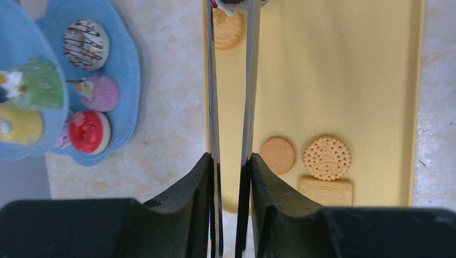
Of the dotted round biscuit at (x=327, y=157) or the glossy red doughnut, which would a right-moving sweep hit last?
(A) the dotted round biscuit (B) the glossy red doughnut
A
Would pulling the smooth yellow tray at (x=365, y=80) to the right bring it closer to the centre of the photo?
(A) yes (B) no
B
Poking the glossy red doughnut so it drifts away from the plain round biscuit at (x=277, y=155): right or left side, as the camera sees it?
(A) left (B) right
B
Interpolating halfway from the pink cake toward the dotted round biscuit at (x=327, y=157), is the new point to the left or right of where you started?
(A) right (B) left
A
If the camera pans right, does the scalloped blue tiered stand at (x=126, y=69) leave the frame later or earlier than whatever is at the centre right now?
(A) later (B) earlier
B
